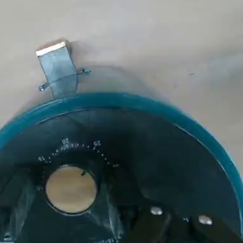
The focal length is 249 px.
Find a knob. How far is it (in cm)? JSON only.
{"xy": [70, 186], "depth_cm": 14.4}
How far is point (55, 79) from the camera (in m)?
0.283
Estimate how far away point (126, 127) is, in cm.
16.1
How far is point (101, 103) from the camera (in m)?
0.159
